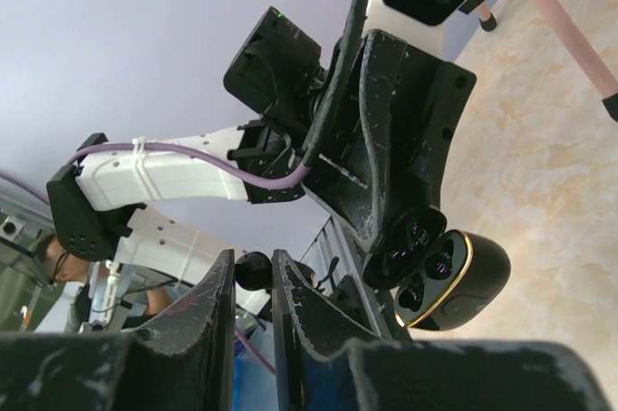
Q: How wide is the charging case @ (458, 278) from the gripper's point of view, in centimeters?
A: 3.2 centimeters.
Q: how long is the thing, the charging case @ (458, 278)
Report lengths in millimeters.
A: 49 millimeters.
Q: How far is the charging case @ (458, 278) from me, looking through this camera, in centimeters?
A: 15.7 centimeters.
